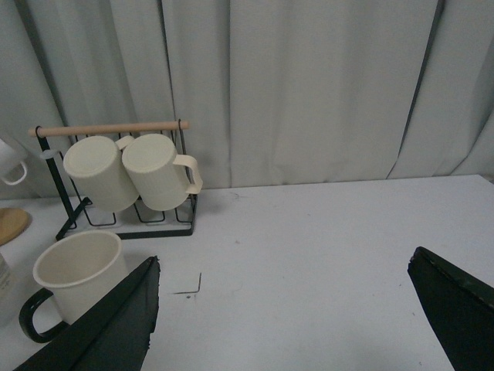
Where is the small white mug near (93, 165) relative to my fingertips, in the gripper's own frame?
left by 212 millimeters, down by 106 millimeters, forward by 288 millimeters
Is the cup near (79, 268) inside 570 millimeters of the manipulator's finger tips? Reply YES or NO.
YES
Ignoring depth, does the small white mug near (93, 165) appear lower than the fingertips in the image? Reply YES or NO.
NO
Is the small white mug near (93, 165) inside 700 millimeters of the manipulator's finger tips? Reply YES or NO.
YES
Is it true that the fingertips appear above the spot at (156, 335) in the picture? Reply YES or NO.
YES
